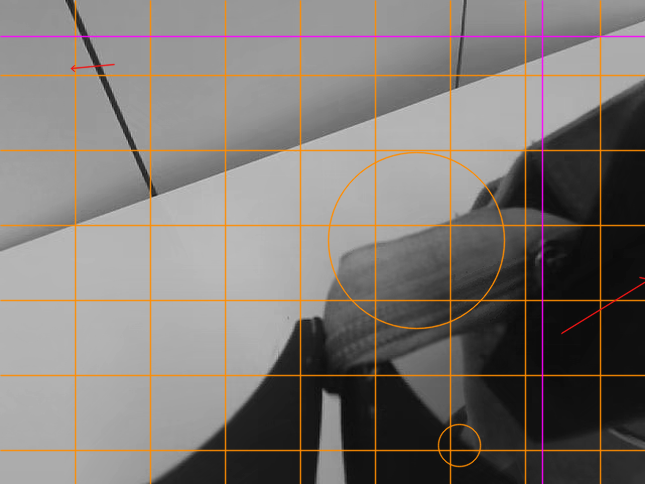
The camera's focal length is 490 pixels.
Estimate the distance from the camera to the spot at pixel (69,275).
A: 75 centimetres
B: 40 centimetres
B
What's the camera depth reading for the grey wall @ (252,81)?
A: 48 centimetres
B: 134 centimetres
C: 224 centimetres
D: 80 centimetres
A
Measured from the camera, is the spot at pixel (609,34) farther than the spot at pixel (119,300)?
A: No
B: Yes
B
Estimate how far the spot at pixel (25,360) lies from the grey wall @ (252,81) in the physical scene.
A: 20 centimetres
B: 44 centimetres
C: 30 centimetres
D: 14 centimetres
C
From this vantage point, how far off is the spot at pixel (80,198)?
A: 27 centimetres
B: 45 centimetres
B
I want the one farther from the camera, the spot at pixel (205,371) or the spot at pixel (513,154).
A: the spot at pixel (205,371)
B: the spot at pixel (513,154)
B
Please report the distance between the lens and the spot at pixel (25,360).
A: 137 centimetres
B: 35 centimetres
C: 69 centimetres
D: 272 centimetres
B
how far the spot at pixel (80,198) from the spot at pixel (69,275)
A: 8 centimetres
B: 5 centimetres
A
